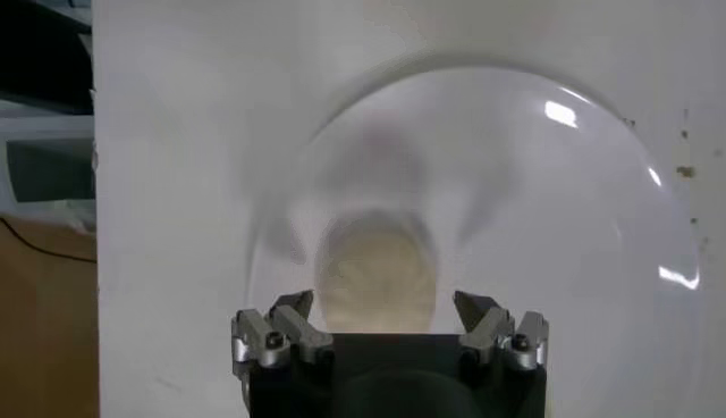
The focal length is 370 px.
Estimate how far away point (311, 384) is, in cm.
13.3
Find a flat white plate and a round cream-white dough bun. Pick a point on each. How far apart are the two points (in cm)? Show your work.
Flat white plate: at (591, 203), depth ≈ 27.9 cm
Round cream-white dough bun: at (377, 273), depth ≈ 26.2 cm
Gap in the image plane ≈ 17.0 cm
Depth gap = 27.9 - 26.2 = 1.7 cm
Total distance = √(gap in the image plane² + depth gap²) = √(17.0² + 1.7²) = 17.1 cm
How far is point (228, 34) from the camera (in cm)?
26.7
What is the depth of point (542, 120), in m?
0.265
